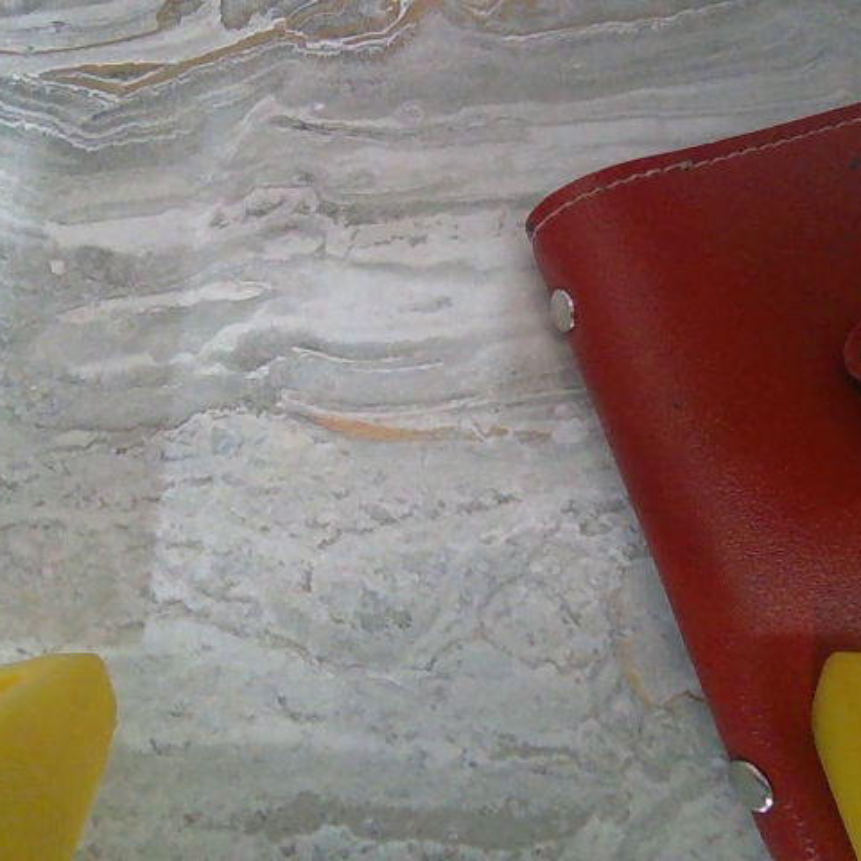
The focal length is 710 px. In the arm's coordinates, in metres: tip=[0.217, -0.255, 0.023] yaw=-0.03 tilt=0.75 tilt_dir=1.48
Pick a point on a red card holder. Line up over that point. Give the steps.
Red card holder: at (784, 449)
Spot straight below the gripper: (458, 692)
Offset right in the image ≈ 0.045 m
Offset up in the image ≈ 0.032 m
Image right, in the arm's axes = (cos(yaw), sin(yaw)) = (cos(-0.03), sin(-0.03)) = (1.000, -0.030)
Image up, in the arm's axes = (-sin(yaw), cos(yaw)) = (0.030, 1.000)
Move = offset right * image right + offset up * image up = 0.045 * (1.000, -0.030) + 0.032 * (0.030, 1.000) = (0.046, 0.031) m
Target = tip + move = (0.217, -0.255) + (0.046, 0.031) = (0.263, -0.224) m
Length of the move = sqrt(0.046^2 + 0.031^2) = 0.055 m
Already lined up (within 0.02 m)? 0.055 >= 0.02, so no
